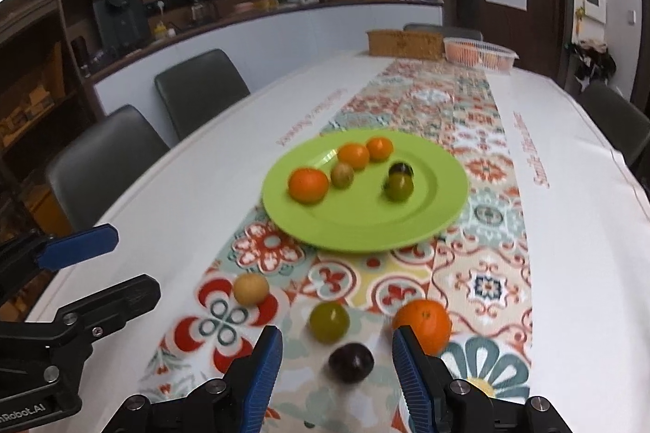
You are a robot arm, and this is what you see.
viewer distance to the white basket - 0.672 m.
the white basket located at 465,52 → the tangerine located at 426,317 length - 0.921 m.
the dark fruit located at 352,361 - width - 0.027 m.
